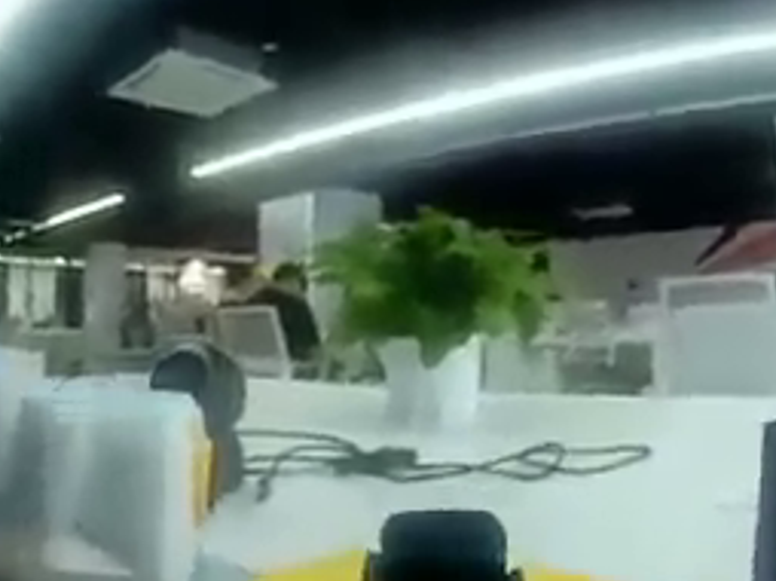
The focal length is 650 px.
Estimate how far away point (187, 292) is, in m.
4.704
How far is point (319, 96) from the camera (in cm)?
420.8
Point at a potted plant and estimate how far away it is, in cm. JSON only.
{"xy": [432, 285], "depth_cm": 86.4}
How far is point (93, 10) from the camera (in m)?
2.922
